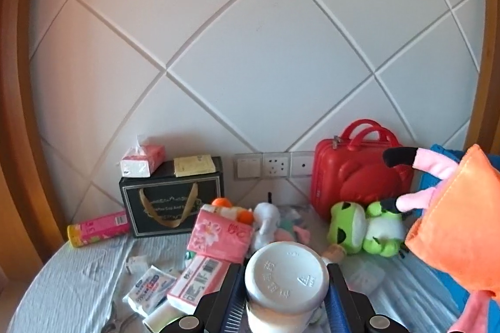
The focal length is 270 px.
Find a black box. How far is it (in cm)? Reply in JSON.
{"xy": [157, 199], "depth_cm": 65.0}
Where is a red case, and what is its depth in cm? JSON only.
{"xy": [349, 171], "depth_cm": 70.0}
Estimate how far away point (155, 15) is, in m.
0.519
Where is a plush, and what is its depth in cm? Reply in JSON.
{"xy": [478, 230], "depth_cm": 14.2}
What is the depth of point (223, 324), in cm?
8.0
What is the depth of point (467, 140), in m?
0.849
